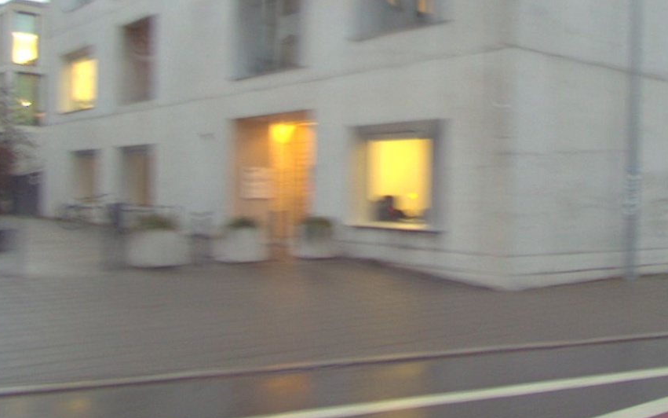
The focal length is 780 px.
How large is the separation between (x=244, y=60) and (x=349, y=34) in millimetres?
4732

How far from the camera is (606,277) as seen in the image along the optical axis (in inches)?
544

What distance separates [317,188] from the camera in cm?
1661

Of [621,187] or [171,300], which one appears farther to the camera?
[621,187]

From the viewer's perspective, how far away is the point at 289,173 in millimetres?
20652

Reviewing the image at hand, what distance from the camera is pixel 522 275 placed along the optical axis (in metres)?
12.5

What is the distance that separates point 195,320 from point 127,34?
60.0ft

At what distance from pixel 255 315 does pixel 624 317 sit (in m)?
4.97

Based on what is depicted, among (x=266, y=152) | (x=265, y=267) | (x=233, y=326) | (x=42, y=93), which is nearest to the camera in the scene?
(x=233, y=326)

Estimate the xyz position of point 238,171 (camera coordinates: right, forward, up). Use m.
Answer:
(-2.37, 19.78, 0.89)

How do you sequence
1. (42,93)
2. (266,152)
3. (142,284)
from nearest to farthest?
1. (142,284)
2. (266,152)
3. (42,93)

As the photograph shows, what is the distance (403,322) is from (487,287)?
3.23 meters

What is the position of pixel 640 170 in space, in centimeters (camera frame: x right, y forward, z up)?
(584, 1444, 69)

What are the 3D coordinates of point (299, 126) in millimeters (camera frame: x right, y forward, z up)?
(-882, 20773, 2090)

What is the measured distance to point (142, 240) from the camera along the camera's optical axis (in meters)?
13.3

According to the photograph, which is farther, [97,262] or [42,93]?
[42,93]

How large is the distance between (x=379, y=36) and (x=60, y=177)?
18549mm

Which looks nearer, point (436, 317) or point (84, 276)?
point (436, 317)

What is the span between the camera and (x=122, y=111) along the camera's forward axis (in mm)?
25191

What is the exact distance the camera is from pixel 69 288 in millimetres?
10909

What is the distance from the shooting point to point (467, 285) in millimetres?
12702

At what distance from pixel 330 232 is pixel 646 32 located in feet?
23.4

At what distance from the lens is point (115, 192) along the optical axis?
83.8ft
